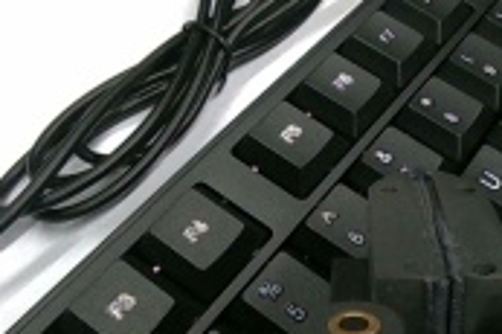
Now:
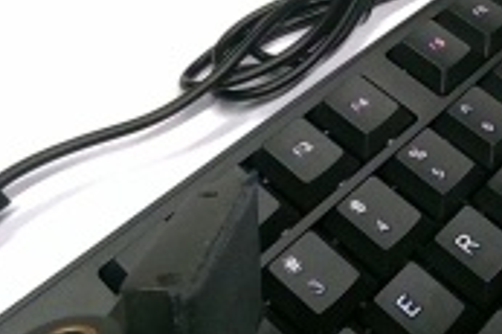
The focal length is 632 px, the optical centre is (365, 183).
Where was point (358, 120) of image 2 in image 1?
[193, 253]
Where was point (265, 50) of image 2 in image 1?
[94, 148]
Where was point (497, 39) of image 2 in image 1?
[365, 116]
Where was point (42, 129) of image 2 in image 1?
out of view
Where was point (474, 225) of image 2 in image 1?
out of view
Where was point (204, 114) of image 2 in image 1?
[21, 242]
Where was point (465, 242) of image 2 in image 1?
out of view
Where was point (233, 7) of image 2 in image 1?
[59, 90]
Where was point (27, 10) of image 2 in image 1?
out of view
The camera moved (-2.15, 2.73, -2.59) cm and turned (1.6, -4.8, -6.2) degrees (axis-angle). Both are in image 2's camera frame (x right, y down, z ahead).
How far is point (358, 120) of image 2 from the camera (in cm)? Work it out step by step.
In image 1: (193, 253)
Lens distortion: small
Without the rotation = (193, 253) rotated by (-1.6, 4.8, 6.2) degrees = (241, 253)
Parallax in y = 253 − 120 = 133 px
Pixels from centre = 253 − 183 = 70 px
Depth = (focal length × move down − pixels from centre × move ahead) ÷ parallax = (632 × 2.73 − 70 × (-2.59)) ÷ 133 = (1725.36 − (-181.3)) ÷ 133 = 1906.66 ÷ 133 = 14.3 cm
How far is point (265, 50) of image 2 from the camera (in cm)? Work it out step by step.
In image 1: (94, 148)
Lens distortion: small
Without the rotation = (94, 148) rotated by (-1.6, 4.8, 6.2) degrees = (159, 141)
Parallax in x = 159 − 265 = -106 px
Pixels from centre = 159 − 365 = -206 px
Depth = (focal length × move right − pixels from centre × move ahead) ÷ parallax = (632 × (-2.15) − (-206) × (-2.59)) ÷ (-106) = (-1358.8 − 533.54) ÷ (-106) = -1892.34 ÷ (-106) = 17.9 cm
